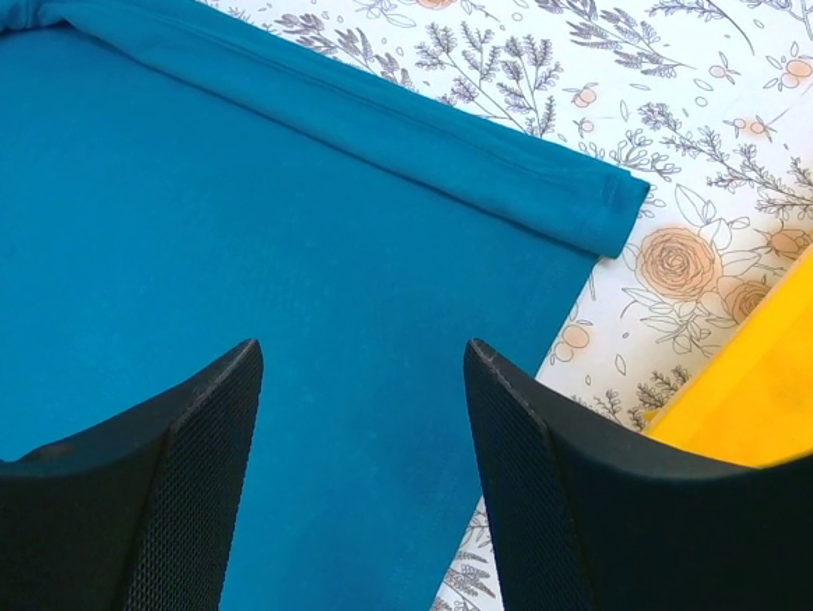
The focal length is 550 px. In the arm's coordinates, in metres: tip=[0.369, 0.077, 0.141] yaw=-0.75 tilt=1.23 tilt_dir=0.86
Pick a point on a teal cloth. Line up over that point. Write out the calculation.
Teal cloth: pixel (159, 185)
Where the gripper would land: (391, 411)
Error right in the picture ≈ -0.135 m
Error up in the picture ≈ 0.131 m
Picture right, in the arm's axes = (cos(yaw), sin(yaw)) = (cos(-0.75), sin(-0.75)) = (0.732, -0.682)
Picture up, in the arm's axes = (-sin(yaw), cos(yaw)) = (0.682, 0.732)
Move = error right · picture right + error up · picture up = -0.135 · (0.732, -0.682) + 0.131 · (0.682, 0.732) = (-0.009, 0.188) m
Goal = tip + move = (0.369, 0.077) + (-0.009, 0.188) = (0.360, 0.265) m
Distance to move = √((-0.009)² + 0.188²) = 0.188 m
Lined up already (within 0.02 m)? 0.188 ≥ 0.02, so no
